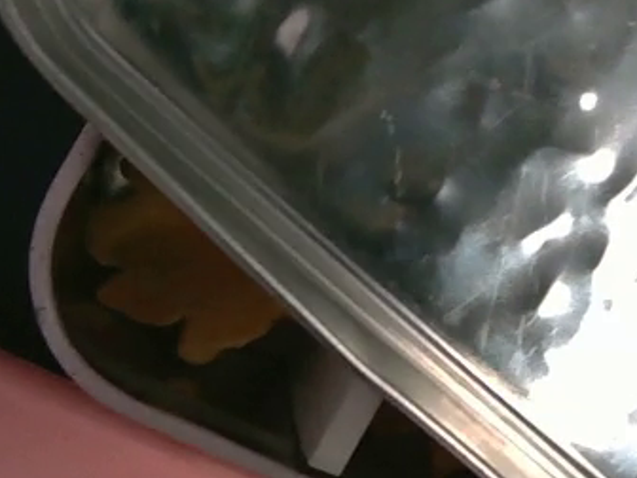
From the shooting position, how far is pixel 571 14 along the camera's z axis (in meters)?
0.100

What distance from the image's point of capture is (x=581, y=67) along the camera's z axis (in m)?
0.101

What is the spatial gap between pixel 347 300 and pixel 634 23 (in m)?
0.051

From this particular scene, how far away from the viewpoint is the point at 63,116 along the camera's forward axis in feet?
0.465

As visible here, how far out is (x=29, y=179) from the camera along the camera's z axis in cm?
14.3

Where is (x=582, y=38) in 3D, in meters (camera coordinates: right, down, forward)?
(0.034, -0.026, 0.101)

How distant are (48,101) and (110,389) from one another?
6.3 cm

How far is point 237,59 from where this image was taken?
9.6 centimetres

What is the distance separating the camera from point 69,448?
0.149 meters

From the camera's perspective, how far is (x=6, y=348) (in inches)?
5.72

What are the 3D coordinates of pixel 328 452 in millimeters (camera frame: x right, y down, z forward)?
(2, 26, 104)

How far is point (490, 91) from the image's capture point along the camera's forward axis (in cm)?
10.0

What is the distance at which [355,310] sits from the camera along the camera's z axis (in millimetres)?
98

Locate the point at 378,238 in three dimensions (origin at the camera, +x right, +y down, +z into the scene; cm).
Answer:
(0.7, 0.0, 10.0)

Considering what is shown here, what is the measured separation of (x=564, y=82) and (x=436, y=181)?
0.82 inches
